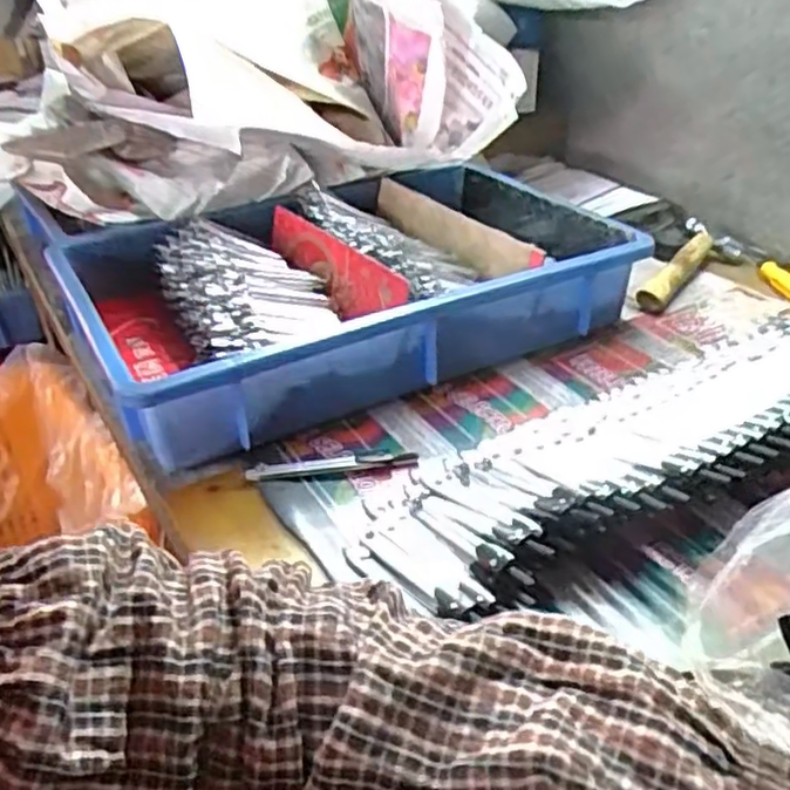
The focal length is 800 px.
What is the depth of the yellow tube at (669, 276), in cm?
73.1
